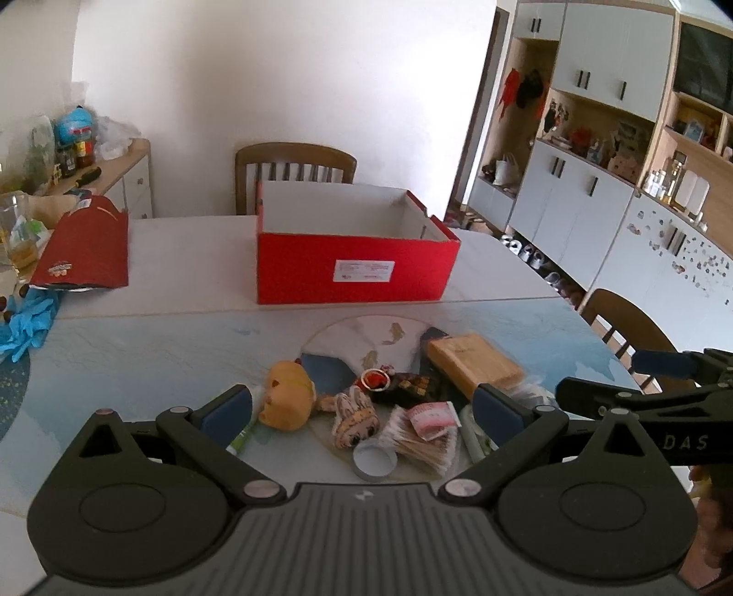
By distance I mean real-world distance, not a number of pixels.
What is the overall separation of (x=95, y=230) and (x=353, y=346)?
475 millimetres

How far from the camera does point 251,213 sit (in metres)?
1.26

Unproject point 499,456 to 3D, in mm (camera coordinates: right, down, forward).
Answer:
(31, 35, 69)

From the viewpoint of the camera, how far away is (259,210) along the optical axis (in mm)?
445

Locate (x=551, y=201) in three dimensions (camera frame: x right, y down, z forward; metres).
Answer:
(1.409, -0.775, 2.195)

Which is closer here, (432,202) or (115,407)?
(115,407)

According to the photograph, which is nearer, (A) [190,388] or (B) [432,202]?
(A) [190,388]

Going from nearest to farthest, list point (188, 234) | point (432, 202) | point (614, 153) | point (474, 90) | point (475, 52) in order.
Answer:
point (188, 234), point (475, 52), point (474, 90), point (432, 202), point (614, 153)

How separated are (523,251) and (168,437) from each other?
9.421 feet

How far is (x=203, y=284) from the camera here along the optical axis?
0.46 m

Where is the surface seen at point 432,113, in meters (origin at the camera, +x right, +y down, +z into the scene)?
(0.283, -0.776, 1.221)

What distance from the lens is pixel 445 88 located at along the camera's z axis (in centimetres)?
115.9

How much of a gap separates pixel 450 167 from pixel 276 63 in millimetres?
853

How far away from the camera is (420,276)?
19.23 inches

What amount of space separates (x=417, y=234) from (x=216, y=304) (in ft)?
1.16

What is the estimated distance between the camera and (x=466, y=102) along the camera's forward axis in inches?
47.90

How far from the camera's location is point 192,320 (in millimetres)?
402

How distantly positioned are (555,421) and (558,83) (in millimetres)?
2847

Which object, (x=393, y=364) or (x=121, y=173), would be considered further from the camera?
(x=121, y=173)

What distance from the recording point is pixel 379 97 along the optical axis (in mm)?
1134

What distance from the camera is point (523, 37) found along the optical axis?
204.4 cm

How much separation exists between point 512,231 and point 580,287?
0.83 meters

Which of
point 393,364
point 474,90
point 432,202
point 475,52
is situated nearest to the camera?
point 393,364
